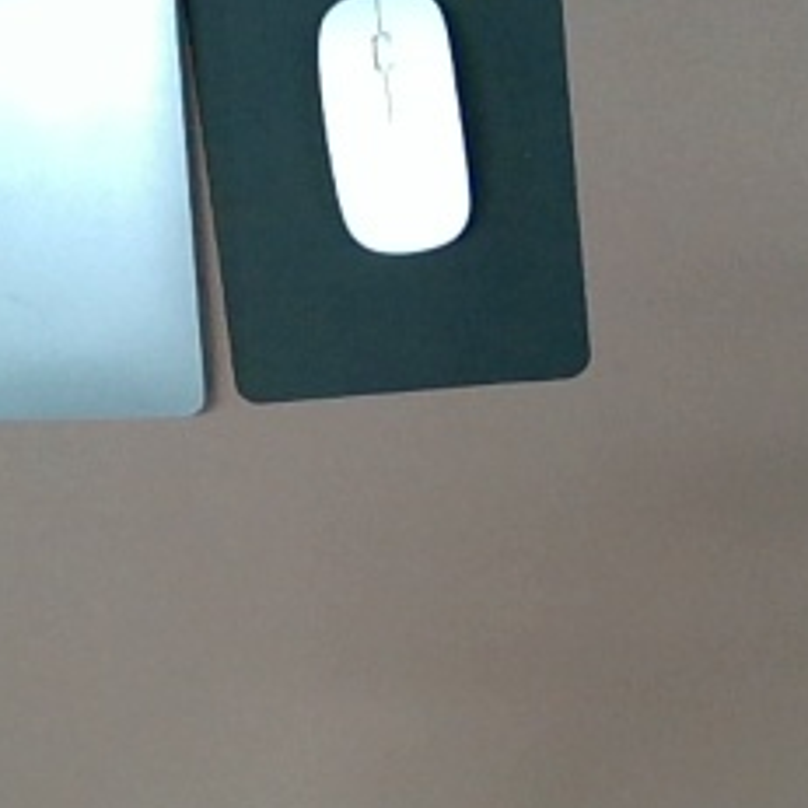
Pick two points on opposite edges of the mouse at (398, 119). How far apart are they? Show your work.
Actual size ≈ 5.8 cm
Edges: (327, 129), (459, 111)
Apparent size = √((459 - 327)² + (129 - 111)²) = 133 px
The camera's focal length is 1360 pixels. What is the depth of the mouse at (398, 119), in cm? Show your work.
Distance = focal length × actual size / apparent size = 1360 × 5.8 / 133 = 59.3 cm
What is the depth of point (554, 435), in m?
0.62
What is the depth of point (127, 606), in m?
0.65
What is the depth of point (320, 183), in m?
0.60
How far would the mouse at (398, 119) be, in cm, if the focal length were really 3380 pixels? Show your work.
Distance = focal length × actual size / apparent size = 3380 × 5.8 / 133 = 147.4 cm
